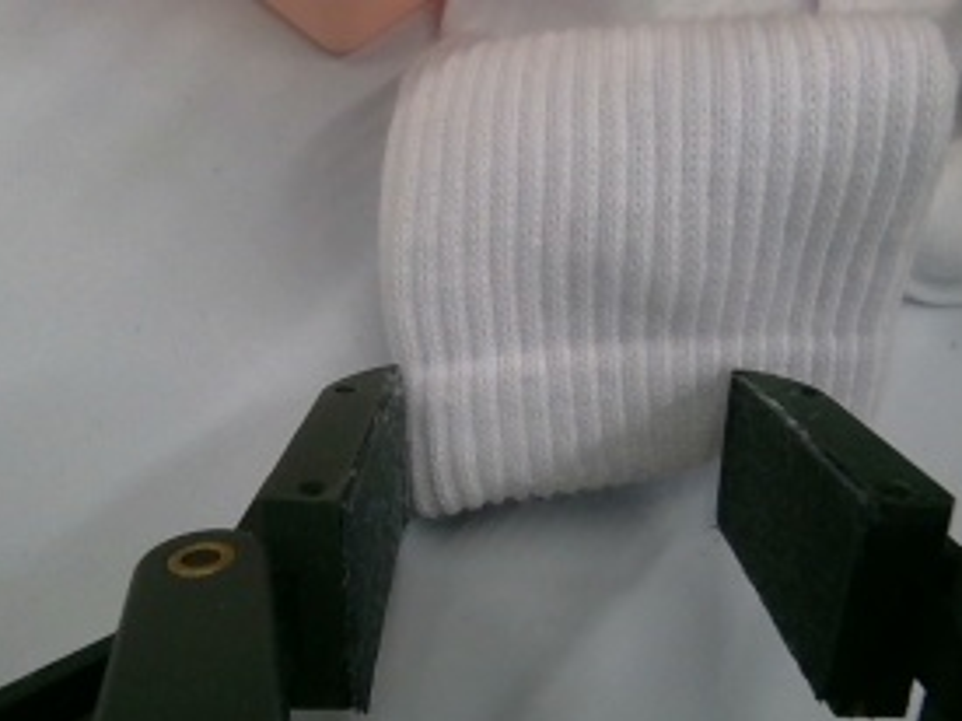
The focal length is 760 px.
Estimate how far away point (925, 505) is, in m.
0.064
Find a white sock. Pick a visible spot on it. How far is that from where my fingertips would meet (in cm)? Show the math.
Where the fingertips would meet: at (557, 433), depth ≈ 11.2 cm
White sock: at (662, 180), depth ≈ 8.6 cm
Forward = object depth − fingertip depth = 8.6 − 11.2 = -2.6 cm
Right of the fingertips ≈ 1.0 cm
Down from the fingertips ≈ -2.9 cm
Straight-line distance = √(forward² + right² + down²) = √((-2.6)² + 1.0² + (-2.9)²) = 4.0 cm
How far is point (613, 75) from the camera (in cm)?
8.8
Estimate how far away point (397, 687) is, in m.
0.100
